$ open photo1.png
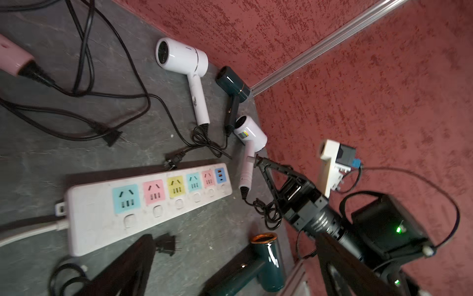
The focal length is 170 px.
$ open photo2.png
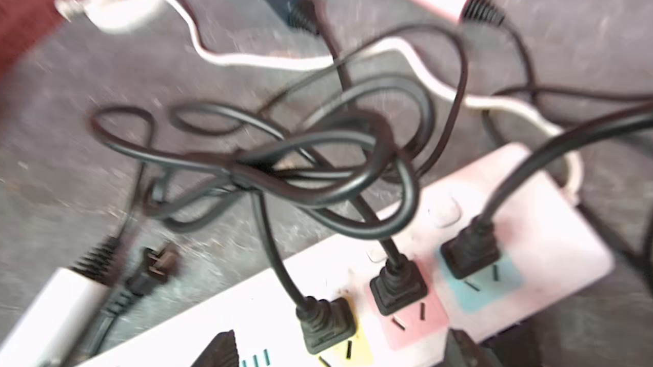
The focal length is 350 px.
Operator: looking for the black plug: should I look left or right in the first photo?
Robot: left
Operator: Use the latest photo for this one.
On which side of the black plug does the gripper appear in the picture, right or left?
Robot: left
